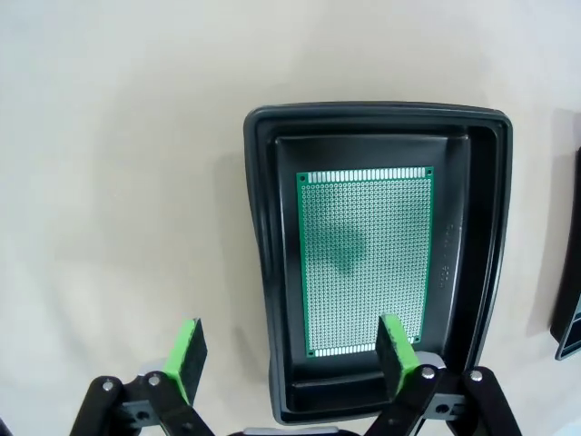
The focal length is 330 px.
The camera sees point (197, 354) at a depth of 5.1 in.
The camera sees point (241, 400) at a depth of 8.4 in.
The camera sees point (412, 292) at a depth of 7.8 in.
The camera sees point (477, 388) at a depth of 3.3 in.
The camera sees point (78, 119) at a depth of 6.2 in.
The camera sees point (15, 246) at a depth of 6.8 in.
